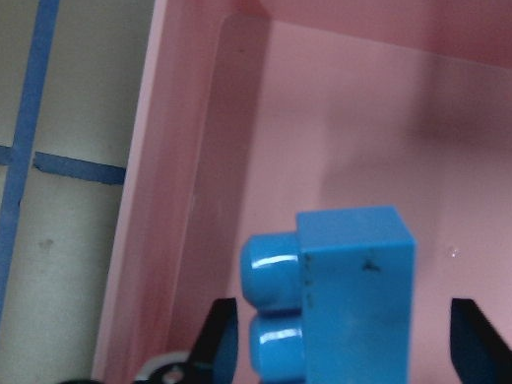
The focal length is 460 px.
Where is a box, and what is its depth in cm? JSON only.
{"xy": [334, 66], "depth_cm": 26.0}
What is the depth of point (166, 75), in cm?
16.7
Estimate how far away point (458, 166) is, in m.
0.271
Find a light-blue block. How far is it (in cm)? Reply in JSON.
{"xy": [327, 286], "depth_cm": 16.1}
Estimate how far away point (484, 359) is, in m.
0.114
